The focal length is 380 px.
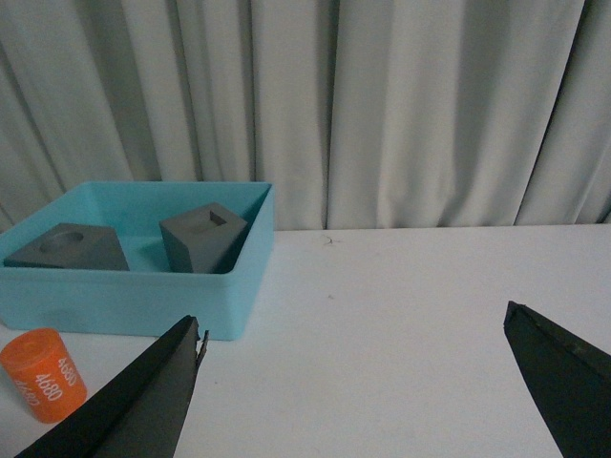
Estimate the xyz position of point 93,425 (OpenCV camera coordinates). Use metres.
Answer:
(-0.036, 0.033, 0.064)

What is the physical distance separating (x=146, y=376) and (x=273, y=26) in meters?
0.496

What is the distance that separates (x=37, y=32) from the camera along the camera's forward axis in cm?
48.4

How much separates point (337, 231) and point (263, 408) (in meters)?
0.350

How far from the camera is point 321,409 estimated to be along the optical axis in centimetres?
37.0

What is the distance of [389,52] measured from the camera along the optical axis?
485 mm

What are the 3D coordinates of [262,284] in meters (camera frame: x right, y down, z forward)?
(-0.062, 0.072, 0.537)

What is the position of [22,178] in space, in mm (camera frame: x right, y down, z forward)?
(-468, -91, 622)

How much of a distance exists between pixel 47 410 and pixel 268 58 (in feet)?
1.523

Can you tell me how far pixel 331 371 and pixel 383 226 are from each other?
0.320 m

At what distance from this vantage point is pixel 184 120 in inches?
21.87

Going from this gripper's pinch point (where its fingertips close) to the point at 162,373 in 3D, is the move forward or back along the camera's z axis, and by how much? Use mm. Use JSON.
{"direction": "back", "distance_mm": 22}

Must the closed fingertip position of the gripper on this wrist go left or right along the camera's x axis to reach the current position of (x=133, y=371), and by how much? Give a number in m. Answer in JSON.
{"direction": "left", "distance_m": 0.043}

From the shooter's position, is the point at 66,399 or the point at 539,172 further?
the point at 539,172

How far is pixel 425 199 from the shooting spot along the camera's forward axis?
63.4 centimetres

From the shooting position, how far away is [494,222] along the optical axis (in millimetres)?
660

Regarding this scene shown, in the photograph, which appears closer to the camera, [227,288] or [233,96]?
[227,288]

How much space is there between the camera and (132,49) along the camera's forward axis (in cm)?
50.7

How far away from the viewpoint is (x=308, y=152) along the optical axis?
1.919 ft

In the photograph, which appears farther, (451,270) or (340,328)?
(451,270)

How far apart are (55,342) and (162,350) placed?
33.5cm

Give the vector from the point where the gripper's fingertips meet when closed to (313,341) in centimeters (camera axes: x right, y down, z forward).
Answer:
(0.1, 10.4, 34.6)

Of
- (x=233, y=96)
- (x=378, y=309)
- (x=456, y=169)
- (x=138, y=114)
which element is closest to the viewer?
(x=378, y=309)

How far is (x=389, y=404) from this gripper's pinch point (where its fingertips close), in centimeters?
31.9

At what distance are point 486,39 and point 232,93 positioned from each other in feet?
1.133

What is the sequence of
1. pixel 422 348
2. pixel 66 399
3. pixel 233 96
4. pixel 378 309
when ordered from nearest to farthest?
pixel 66 399, pixel 422 348, pixel 378 309, pixel 233 96

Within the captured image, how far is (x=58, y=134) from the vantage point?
0.563 metres
